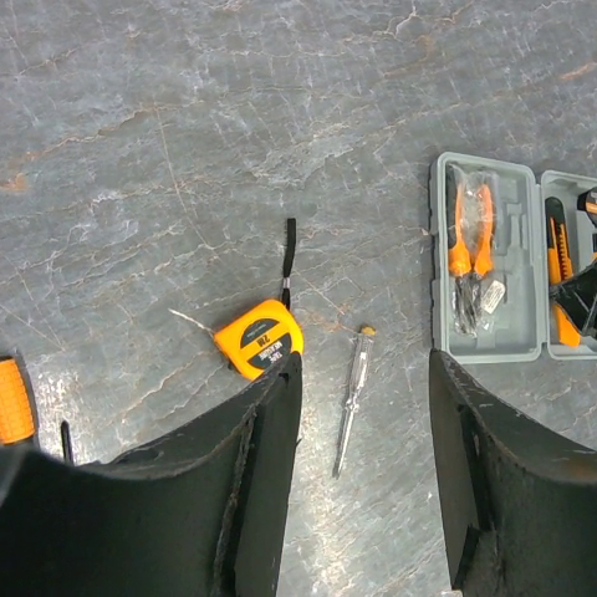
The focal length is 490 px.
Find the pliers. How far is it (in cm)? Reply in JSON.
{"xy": [469, 270], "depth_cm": 46.6}
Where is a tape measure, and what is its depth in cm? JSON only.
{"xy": [265, 335], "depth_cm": 38.2}
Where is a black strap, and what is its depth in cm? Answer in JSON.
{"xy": [292, 220], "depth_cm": 41.6}
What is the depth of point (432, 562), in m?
0.45
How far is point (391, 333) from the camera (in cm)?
45.1
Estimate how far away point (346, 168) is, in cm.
44.5
